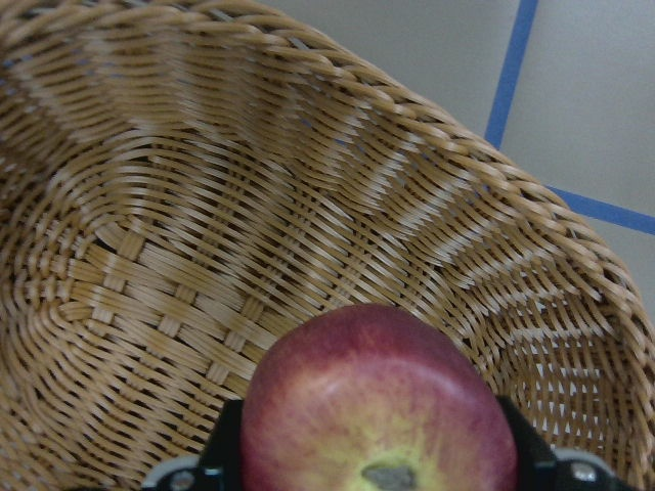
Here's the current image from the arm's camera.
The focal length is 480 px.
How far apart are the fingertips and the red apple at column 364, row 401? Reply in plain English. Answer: The red apple at column 364, row 401 lies roughly 1.9 inches from the fingertips.
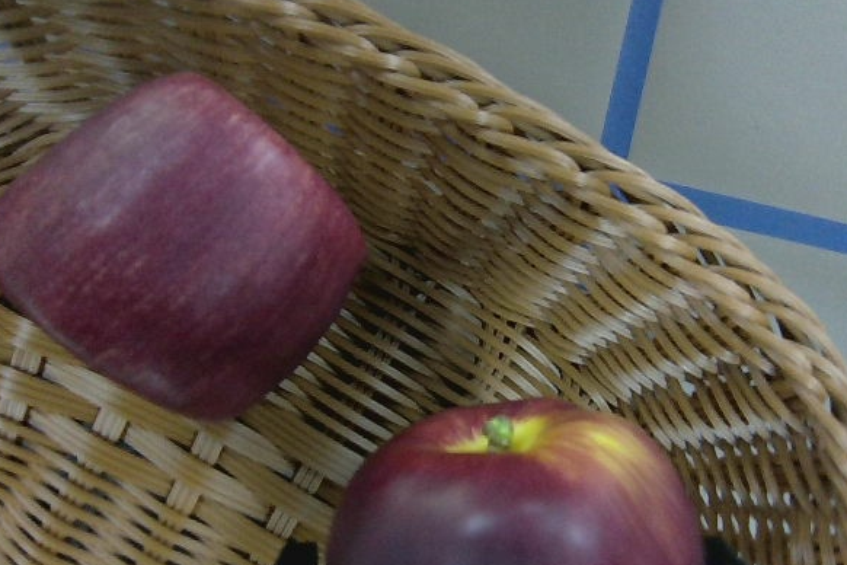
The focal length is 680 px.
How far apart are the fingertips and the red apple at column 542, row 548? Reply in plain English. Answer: The red apple at column 542, row 548 lies roughly 1.7 inches from the fingertips.
